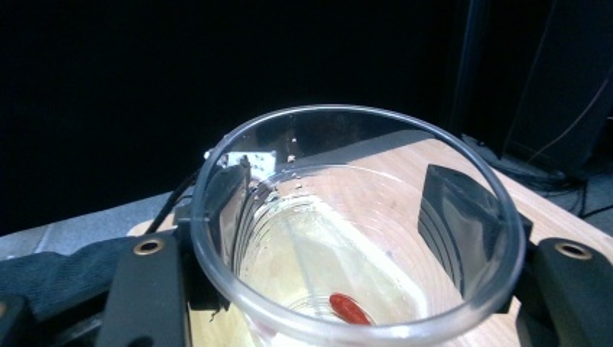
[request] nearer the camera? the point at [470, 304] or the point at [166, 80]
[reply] The point at [470, 304]
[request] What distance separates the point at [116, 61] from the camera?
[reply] 37 inches
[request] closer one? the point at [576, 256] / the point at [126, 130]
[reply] The point at [576, 256]
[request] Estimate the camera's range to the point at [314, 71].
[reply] 46 inches
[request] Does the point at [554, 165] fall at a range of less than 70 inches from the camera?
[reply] Yes
